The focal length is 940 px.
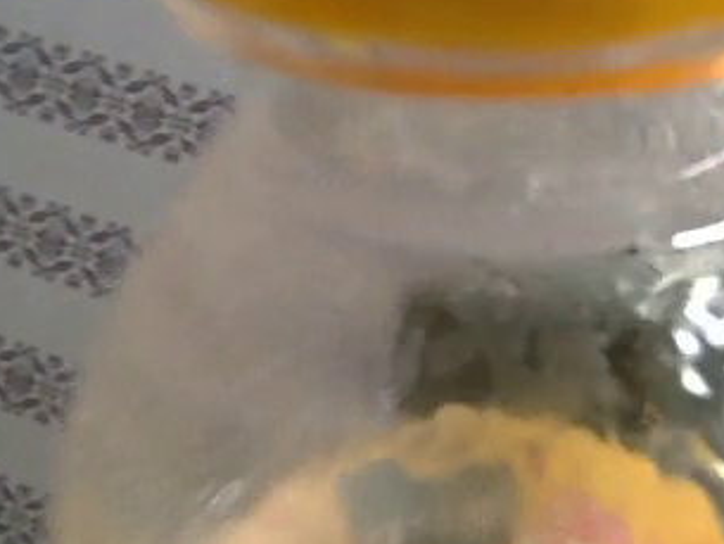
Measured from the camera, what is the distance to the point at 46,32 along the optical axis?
79.6 cm

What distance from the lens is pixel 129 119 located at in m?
0.795

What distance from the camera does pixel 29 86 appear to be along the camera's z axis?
0.805 meters

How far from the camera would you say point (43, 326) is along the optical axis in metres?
0.833

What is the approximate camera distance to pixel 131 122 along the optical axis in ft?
2.607

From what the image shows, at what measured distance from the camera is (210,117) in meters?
0.783
